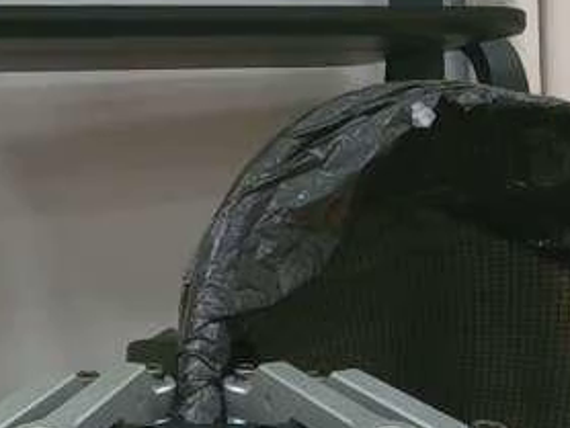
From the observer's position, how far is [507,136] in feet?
0.902

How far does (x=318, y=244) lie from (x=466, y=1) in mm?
809

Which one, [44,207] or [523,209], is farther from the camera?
[44,207]

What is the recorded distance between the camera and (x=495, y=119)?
265 millimetres

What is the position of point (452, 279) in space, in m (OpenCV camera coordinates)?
(0.061, 0.024, 0.318)

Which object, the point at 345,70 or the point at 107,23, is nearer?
the point at 107,23

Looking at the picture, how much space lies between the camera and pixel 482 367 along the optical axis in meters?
0.327

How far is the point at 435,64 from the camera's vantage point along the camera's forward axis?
0.845 meters

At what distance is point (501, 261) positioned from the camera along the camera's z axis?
12.46 inches

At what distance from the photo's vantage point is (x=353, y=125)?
0.717 feet

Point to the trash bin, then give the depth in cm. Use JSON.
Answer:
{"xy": [515, 304], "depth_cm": 32.0}

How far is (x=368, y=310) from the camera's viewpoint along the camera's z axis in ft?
1.037

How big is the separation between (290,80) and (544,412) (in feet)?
2.104

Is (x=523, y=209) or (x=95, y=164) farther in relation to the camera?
(x=95, y=164)

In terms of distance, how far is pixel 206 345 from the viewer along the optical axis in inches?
7.14

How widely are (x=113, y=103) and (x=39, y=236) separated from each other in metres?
0.162

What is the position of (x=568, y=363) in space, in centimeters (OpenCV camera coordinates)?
(10.2, 5.4, 31.9)

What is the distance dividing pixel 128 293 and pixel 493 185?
0.628 metres
